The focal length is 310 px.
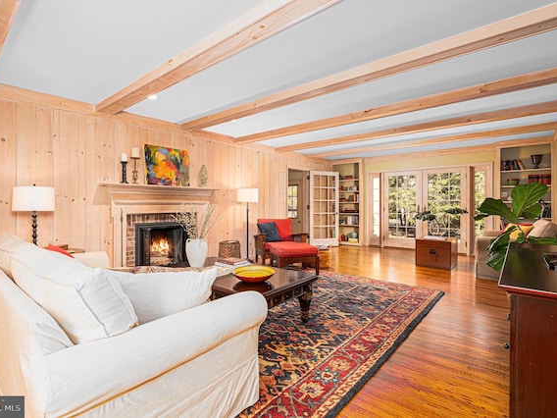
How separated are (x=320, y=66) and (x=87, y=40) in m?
1.87

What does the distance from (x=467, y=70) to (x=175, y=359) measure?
3.32 m

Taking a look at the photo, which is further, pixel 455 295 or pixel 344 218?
pixel 344 218

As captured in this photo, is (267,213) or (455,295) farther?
(267,213)

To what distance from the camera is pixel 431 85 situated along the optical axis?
3.32 metres

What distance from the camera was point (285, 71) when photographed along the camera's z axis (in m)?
2.86

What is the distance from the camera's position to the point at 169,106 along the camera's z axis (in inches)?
152

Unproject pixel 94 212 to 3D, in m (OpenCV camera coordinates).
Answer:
(-2.31, 0.04, 3.84)

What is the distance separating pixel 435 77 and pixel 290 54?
5.04 feet

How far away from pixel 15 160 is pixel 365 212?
7.08 meters

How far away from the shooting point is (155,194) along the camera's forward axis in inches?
173

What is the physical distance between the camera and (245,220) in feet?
19.5

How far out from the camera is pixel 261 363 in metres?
2.14

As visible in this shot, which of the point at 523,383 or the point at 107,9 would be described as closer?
the point at 523,383

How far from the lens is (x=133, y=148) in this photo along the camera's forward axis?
4104 mm

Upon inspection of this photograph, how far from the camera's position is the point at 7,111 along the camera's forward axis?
316 cm

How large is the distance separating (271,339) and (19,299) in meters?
1.80

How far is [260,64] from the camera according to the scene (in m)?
2.71

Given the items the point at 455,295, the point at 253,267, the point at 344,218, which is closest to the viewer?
the point at 253,267

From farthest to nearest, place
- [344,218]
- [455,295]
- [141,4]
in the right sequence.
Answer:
[344,218] > [455,295] > [141,4]

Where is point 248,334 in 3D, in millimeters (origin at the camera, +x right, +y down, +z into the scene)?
(-156, 649, 1611)

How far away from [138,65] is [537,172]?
6896 mm

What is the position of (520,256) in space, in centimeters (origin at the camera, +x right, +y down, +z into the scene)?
(157, 31, 207)
